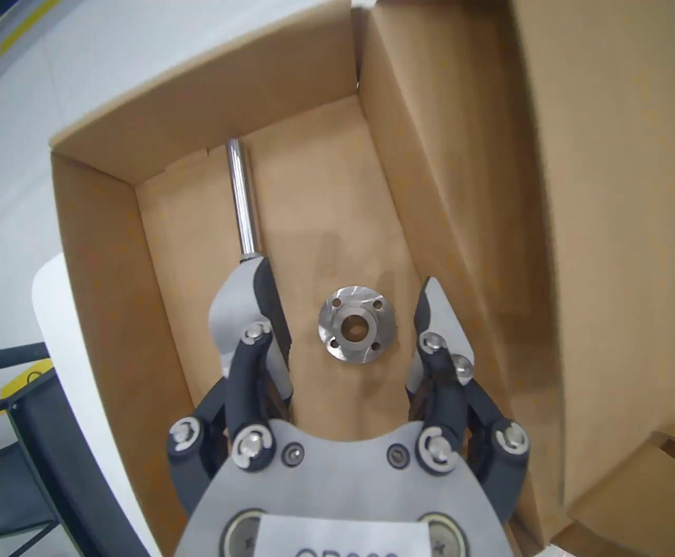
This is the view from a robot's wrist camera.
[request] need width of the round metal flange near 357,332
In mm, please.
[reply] 54 mm.
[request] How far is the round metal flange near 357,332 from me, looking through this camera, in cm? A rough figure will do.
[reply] 18 cm.
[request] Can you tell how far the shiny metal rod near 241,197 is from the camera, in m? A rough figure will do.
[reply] 0.18 m.
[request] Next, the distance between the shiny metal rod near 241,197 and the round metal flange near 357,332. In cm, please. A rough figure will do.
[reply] 13 cm.
